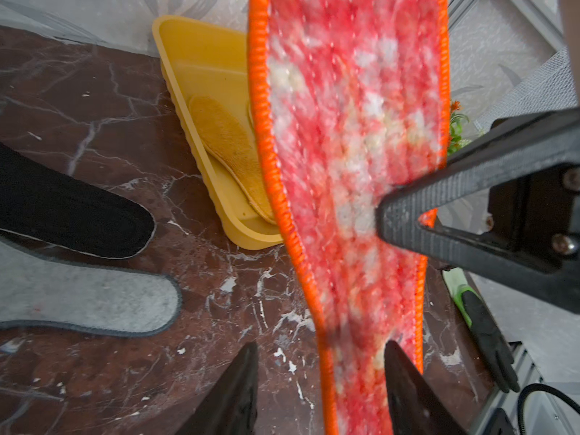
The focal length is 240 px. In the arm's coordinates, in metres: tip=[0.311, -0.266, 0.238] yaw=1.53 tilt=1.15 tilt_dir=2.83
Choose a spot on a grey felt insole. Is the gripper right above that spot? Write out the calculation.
Grey felt insole: pixel (33, 290)
Where the gripper would land: (323, 354)
Error right in the image ≈ -0.164 m
Error up in the image ≈ 0.059 m
Image right, in the arm's axes = (cos(yaw), sin(yaw)) = (cos(1.53), sin(1.53)) = (0.041, 0.999)
Image up, in the arm's axes = (-sin(yaw), cos(yaw)) = (-0.999, 0.041)
Move = error right * image right + error up * image up = -0.164 * (0.041, 0.999) + 0.059 * (-0.999, 0.041) = (-0.066, -0.161) m
Goal = tip + move = (0.311, -0.266) + (-0.066, -0.161) = (0.245, -0.427) m
Distance to move = sqrt((-0.066)^2 + (-0.161)^2) = 0.174 m
Lined up (within 0.02 m)? 0.174 >= 0.02, so no
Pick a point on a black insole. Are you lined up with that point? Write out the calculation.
Black insole: pixel (33, 203)
Where the gripper would land: (323, 354)
Error right in the image ≈ -0.199 m
Error up in the image ≈ 0.132 m
Image right, in the arm's axes = (cos(yaw), sin(yaw)) = (cos(1.53), sin(1.53)) = (0.041, 0.999)
Image up, in the arm's axes = (-sin(yaw), cos(yaw)) = (-0.999, 0.041)
Move = error right * image right + error up * image up = -0.199 * (0.041, 0.999) + 0.132 * (-0.999, 0.041) = (-0.140, -0.193) m
Goal = tip + move = (0.311, -0.266) + (-0.140, -0.193) = (0.171, -0.459) m
Distance to move = sqrt((-0.140)^2 + (-0.193)^2) = 0.238 m
Lined up (within 0.02 m)? 0.238 >= 0.02, so no
